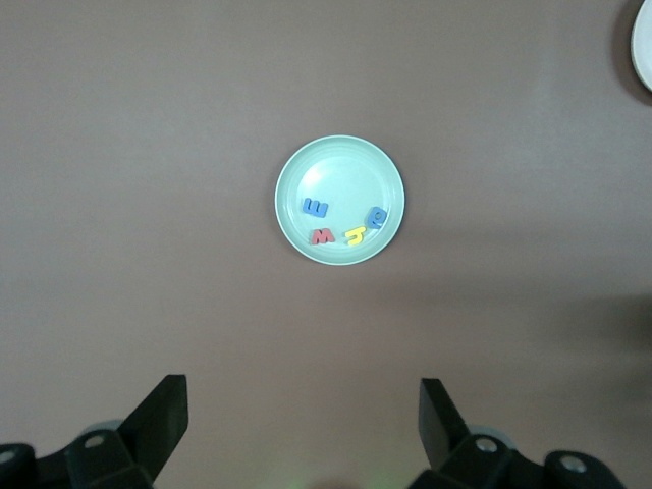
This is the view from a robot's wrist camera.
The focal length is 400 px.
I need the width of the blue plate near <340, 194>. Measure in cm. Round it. approx. 20 centimetres
